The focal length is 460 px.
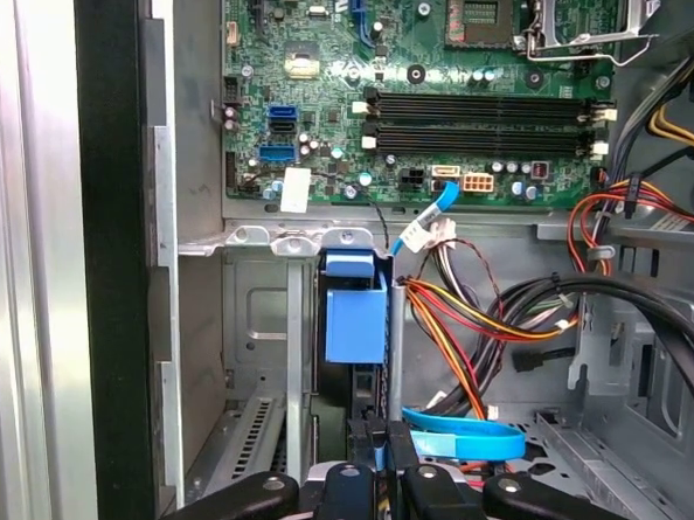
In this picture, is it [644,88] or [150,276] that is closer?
[150,276]

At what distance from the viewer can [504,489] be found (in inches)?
4.11

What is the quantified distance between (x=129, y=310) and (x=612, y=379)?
26.2 cm

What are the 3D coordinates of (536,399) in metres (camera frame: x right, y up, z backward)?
(0.136, -0.100, -0.330)

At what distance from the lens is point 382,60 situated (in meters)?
0.288

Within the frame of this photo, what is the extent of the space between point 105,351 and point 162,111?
78 mm

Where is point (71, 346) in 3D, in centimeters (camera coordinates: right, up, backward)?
(-19.4, -6.1, -32.3)

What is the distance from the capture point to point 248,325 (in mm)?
319

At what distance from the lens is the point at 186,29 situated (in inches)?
9.01

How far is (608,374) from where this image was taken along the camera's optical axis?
0.881 ft

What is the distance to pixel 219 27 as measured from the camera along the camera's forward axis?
28.1 centimetres

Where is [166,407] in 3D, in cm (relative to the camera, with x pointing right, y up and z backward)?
(-6.1, -5.0, -15.4)

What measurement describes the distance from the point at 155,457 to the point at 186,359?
8.2 cm

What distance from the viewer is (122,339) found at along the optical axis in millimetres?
146

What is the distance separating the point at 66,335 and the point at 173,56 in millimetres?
257

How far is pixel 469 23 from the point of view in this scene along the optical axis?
28.4 cm

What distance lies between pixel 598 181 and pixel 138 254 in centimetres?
27.2

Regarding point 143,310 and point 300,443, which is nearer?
point 143,310

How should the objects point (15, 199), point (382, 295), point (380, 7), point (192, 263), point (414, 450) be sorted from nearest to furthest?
point (414, 450) → point (382, 295) → point (192, 263) → point (380, 7) → point (15, 199)

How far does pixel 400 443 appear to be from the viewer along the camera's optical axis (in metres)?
0.136

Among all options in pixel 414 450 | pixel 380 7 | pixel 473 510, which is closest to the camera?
pixel 473 510

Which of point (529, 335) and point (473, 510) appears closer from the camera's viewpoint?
point (473, 510)

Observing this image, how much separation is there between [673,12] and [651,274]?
5.62 inches
